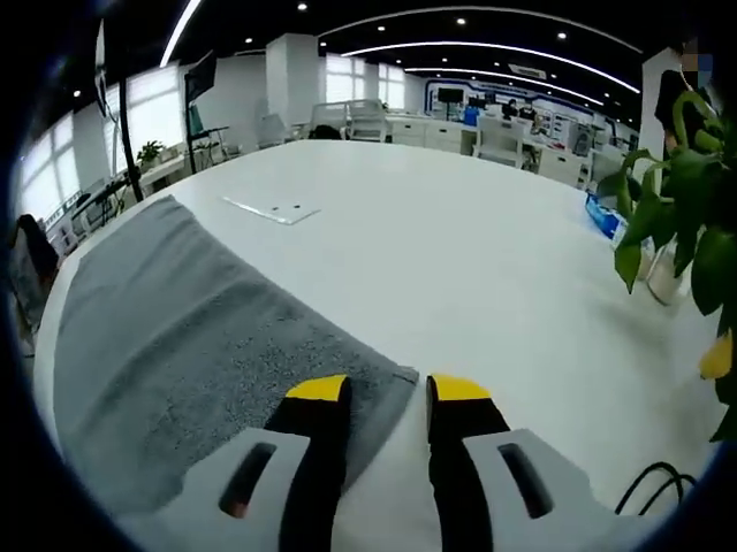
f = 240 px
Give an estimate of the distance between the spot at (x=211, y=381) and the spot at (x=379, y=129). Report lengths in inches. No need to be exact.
112 inches.
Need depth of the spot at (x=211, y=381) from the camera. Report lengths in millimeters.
121 millimeters.
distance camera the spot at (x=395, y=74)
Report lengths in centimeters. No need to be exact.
544 centimeters.
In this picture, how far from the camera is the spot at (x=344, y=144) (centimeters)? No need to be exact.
82 centimeters.
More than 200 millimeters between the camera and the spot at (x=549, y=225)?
Yes.
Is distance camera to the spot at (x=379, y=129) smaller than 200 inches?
Yes.
